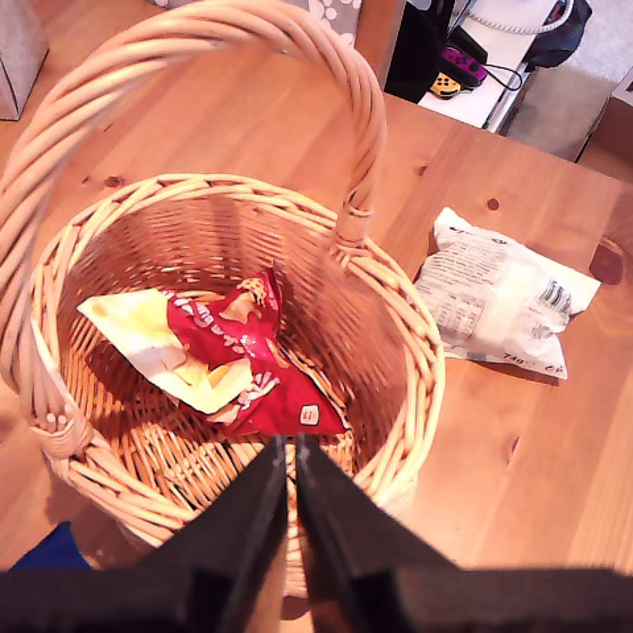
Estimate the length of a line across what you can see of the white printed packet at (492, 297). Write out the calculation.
Actual size: about 9.2 cm
Edges: (421, 272), (566, 324)
Apparent size = sqrt((566 - 421)^2 + (324 - 272)^2) = 154 px
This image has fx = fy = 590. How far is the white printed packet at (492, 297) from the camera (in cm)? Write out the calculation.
Depth = focal length * actual size / apparent size = 590 * 9.2 / 154 = 35.2 cm
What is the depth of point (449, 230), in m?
0.422
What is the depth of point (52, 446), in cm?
22.8
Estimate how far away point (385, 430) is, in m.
0.316
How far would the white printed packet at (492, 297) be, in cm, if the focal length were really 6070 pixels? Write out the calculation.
Depth = focal length * actual size / apparent size = 6070 * 9.2 / 154 = 362.6 cm
